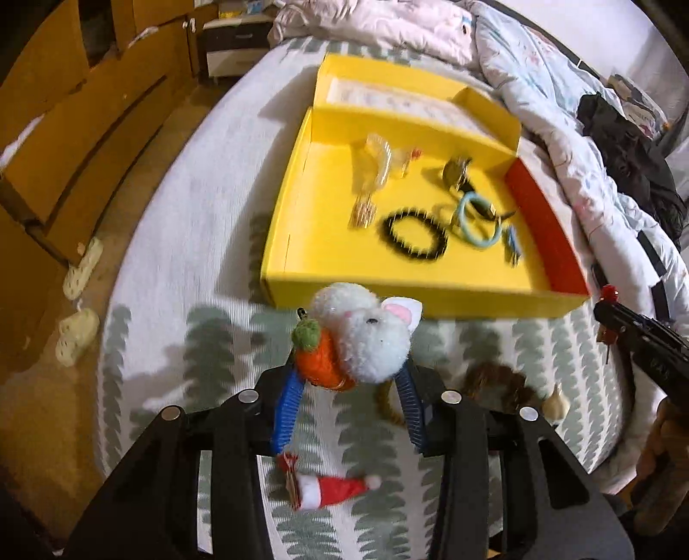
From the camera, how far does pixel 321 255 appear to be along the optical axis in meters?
0.250

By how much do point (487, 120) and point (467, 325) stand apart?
41.5 centimetres

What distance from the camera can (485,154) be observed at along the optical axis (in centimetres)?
34.1

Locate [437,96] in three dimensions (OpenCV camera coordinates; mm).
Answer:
(205, -415, 470)

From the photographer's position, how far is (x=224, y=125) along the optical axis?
342mm

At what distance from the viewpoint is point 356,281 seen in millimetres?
183

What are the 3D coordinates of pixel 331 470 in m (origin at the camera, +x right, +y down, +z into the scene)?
(-0.011, 0.152, 0.173)

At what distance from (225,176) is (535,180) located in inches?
16.73

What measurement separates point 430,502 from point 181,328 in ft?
0.899

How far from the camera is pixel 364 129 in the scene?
326 millimetres

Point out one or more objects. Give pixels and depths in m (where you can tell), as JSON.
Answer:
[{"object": "Santa-hat clip", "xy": [332, 489], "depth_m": 0.150}, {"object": "brown bead bracelet", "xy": [500, 384]}, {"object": "yellow tray", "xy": [388, 293]}, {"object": "orange carrot", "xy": [319, 363], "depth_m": 0.093}, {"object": "black bead bracelet", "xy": [416, 239]}]

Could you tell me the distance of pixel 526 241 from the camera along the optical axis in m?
0.302

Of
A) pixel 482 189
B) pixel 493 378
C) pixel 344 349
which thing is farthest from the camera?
pixel 482 189

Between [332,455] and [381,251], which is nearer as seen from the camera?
[332,455]

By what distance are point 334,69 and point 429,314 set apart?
0.525m

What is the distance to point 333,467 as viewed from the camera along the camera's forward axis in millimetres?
175

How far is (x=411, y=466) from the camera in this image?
18.4 cm

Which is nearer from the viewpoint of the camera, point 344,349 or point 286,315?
point 344,349
